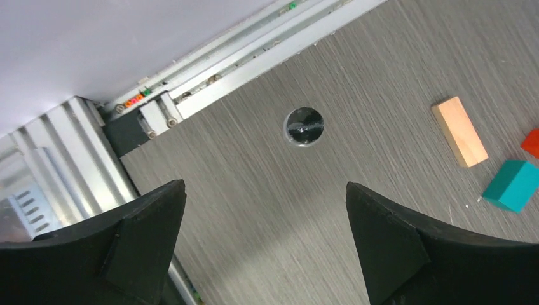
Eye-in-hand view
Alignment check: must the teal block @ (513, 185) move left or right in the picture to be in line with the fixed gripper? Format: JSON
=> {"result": "left"}
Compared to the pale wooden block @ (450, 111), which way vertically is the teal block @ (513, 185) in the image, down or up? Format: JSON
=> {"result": "down"}
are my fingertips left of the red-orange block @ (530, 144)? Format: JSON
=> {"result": true}
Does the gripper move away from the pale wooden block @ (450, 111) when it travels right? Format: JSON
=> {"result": false}
